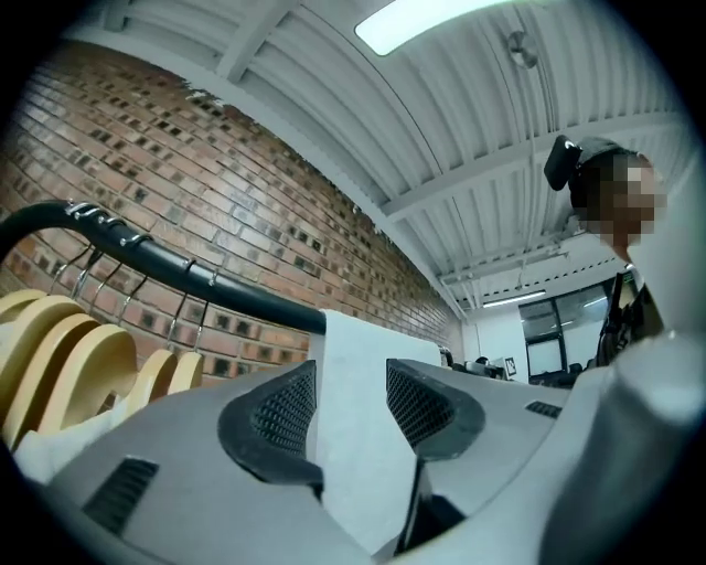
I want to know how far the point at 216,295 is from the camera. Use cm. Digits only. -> 10.7
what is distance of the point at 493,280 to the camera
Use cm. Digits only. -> 268.7
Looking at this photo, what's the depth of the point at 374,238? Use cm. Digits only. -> 118.8
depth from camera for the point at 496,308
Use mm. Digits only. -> 3002
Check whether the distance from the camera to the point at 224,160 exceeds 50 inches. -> No.
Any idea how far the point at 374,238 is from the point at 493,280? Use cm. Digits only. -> 302.3
